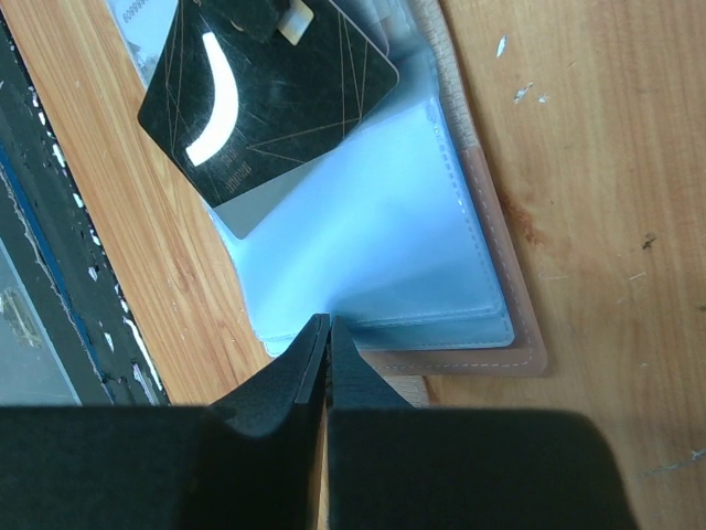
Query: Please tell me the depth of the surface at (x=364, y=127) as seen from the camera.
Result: 11.8 centimeters.
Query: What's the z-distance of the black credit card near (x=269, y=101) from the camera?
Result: 12.1 centimeters.
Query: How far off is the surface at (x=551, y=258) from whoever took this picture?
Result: 11.2 centimeters.
